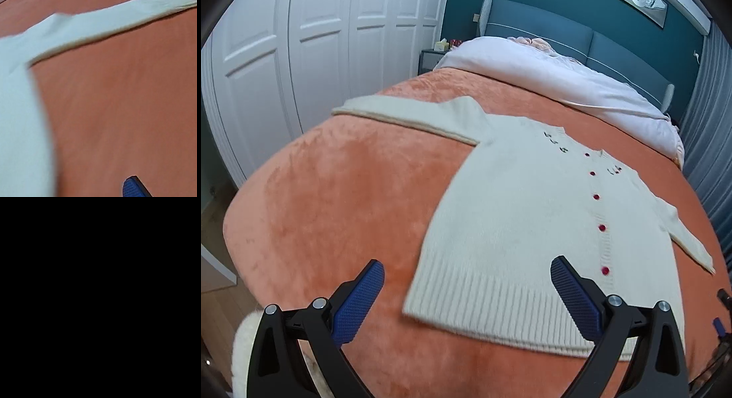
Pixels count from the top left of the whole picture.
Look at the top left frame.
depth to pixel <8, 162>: 0.187 m
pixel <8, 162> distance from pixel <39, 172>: 0.038 m
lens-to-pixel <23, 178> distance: 0.171 m
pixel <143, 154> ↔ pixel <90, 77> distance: 0.129 m
